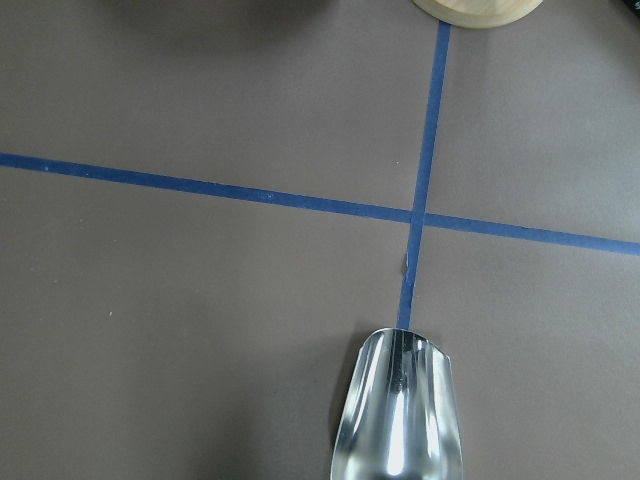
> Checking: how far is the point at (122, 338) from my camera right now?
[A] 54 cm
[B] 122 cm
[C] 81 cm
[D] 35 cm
D
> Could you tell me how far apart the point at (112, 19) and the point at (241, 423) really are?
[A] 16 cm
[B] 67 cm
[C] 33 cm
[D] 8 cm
C
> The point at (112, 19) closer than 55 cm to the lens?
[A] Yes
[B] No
A
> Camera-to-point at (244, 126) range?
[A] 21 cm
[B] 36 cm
B
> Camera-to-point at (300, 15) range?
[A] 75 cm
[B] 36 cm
B
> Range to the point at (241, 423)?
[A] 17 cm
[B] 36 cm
B
